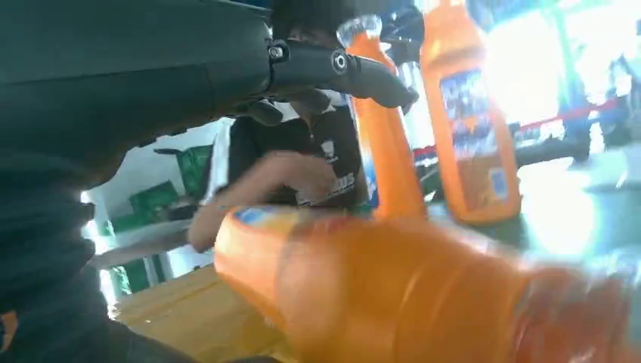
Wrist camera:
Between pixel 499,116 and pixel 376,141, the nearer to the camera turns out to be pixel 499,116.
Between pixel 567,150 and pixel 490,71, the one that comes first in depth is pixel 490,71.
Seen from the camera, pixel 583,231 lies at a depth of 28cm.
The z-distance from the camera to pixel 547,213 is 36cm.
Pixel 547,213 lies at a distance from pixel 490,71 of about 17cm.
